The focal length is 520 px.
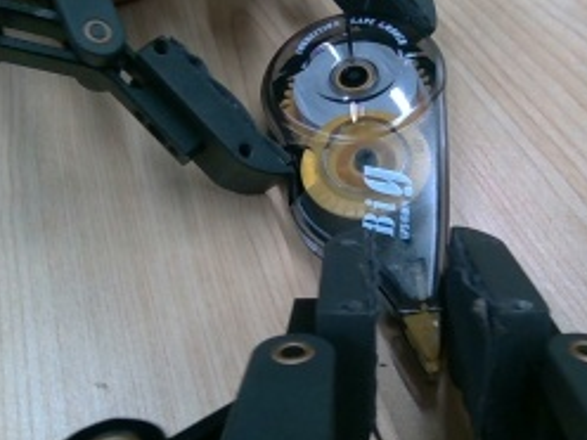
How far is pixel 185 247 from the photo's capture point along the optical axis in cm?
13.3

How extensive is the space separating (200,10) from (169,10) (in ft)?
0.038

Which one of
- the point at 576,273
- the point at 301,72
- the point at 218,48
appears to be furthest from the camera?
the point at 218,48

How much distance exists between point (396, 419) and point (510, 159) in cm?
7.3

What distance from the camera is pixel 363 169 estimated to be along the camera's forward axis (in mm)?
104

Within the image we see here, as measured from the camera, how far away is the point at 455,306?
8.2 cm

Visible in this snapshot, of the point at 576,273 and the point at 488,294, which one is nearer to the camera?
the point at 488,294

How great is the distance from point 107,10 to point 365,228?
73 millimetres

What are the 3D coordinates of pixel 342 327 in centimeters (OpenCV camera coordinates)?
(0.7, 1.5, 6.9)

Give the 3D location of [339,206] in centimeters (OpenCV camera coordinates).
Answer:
(0.9, -0.3, 10.1)

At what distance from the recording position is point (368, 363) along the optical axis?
69 millimetres

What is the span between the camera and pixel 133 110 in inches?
5.05

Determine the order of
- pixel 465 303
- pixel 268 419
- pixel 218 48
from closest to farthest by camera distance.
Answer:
pixel 268 419, pixel 465 303, pixel 218 48

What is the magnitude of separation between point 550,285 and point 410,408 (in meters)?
0.042

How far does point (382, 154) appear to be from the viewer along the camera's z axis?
0.343 feet

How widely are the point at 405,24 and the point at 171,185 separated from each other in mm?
75

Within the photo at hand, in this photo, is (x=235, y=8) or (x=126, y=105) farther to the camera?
(x=235, y=8)

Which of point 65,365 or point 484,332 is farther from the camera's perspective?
point 65,365

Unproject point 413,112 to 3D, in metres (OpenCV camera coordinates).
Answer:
(0.026, -0.023, 0.110)

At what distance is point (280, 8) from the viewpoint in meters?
0.185

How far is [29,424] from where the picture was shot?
0.115 metres

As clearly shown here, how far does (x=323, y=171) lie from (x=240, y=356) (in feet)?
0.144

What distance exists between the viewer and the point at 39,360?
0.123 metres
